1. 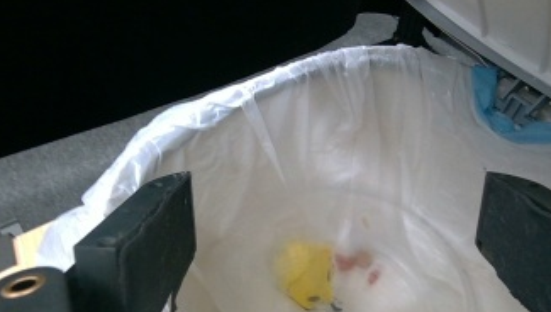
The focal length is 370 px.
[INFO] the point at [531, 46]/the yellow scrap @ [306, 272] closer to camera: The point at [531, 46]
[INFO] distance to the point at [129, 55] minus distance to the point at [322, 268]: 908 millimeters
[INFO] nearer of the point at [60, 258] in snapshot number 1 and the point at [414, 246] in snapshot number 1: The point at [60, 258] in snapshot number 1
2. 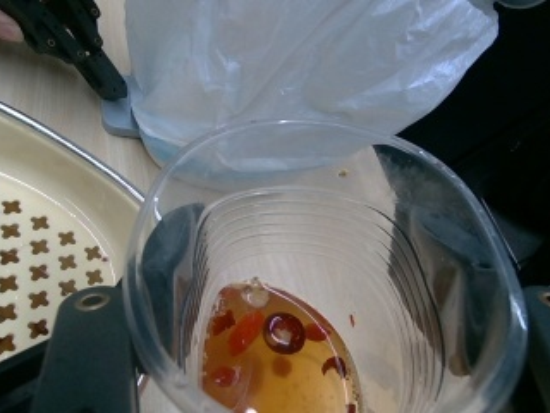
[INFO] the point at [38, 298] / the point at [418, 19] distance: 231 millimeters
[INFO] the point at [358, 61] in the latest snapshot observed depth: 224 millimeters
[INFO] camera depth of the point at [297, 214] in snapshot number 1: 287 millimeters
